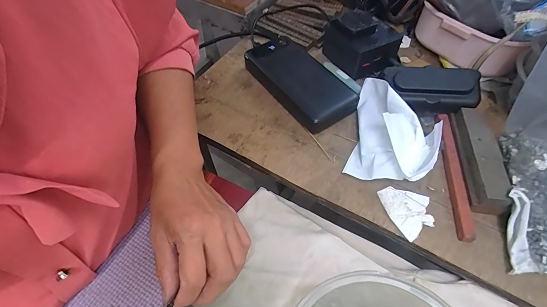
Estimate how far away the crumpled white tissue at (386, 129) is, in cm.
31.6
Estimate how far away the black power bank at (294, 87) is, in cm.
37.2
